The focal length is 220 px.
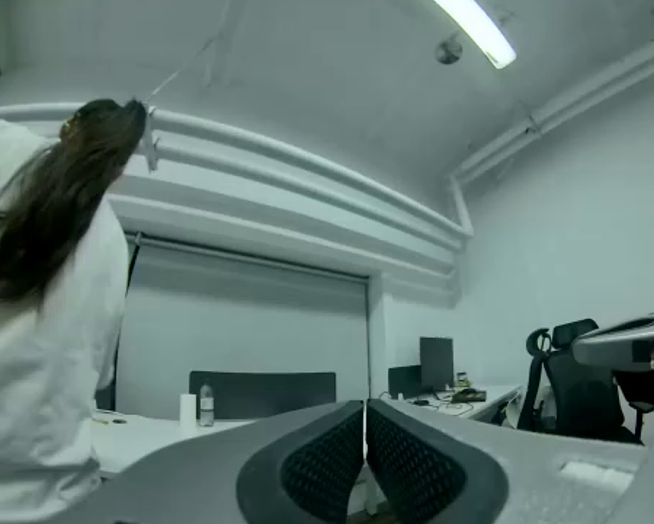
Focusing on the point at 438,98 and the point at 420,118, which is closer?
the point at 438,98

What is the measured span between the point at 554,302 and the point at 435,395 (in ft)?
4.15

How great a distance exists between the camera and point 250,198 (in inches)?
56.33

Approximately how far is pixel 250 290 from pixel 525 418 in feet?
6.37

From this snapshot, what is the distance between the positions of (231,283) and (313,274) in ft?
1.99

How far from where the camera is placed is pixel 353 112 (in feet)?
6.28

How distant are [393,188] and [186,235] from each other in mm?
1837

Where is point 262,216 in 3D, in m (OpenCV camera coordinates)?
(-0.448, -0.318, 1.533)

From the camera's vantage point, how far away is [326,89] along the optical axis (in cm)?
175.5

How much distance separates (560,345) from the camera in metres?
0.89

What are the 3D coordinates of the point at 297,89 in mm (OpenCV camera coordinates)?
(-315, -1548, 1774)

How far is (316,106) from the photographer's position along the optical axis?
1904mm

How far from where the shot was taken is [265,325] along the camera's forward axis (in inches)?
57.54

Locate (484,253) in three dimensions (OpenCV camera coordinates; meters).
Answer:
(1.604, -0.120, 1.909)

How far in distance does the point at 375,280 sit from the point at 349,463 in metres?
1.82

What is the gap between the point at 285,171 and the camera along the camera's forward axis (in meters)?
1.58

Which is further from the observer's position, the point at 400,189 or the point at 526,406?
the point at 400,189

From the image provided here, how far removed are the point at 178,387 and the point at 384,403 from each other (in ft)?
5.04

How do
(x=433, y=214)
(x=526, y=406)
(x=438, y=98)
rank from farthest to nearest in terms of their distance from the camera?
1. (x=438, y=98)
2. (x=433, y=214)
3. (x=526, y=406)

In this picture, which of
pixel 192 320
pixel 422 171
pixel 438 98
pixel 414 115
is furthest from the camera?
pixel 422 171

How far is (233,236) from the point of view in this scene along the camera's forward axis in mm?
1404

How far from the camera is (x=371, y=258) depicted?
5.887ft

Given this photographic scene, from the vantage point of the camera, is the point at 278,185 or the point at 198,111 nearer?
the point at 278,185
